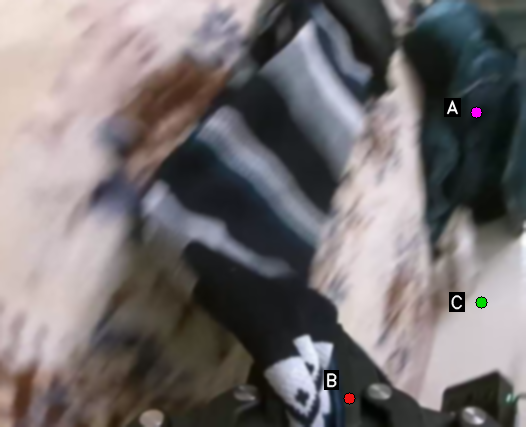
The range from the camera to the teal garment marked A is 0.682m.
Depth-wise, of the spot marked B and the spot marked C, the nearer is the spot marked B.
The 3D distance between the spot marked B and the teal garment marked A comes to 0.902m.
